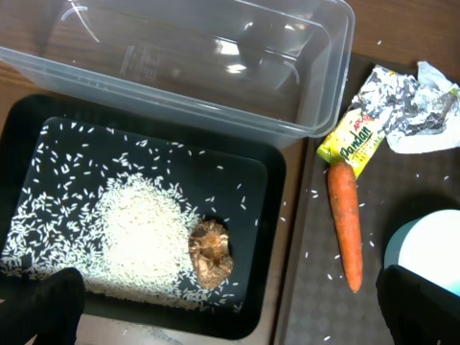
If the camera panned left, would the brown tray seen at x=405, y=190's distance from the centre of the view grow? yes
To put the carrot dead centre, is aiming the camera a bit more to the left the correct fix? no
